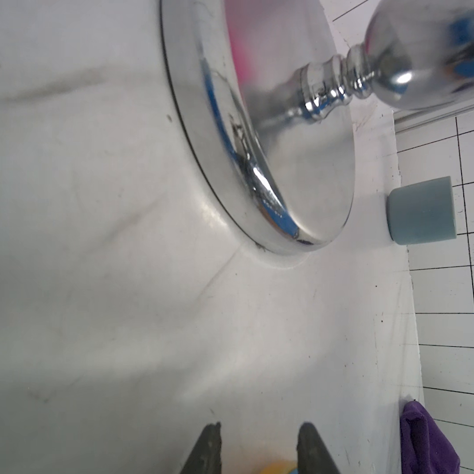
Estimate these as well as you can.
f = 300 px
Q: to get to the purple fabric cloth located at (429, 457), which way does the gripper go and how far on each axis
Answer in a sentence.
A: Relative to the jaws and in their own frame, the purple fabric cloth located at (429, 457) is 21.6cm right, 26.1cm down and 15.7cm forward.
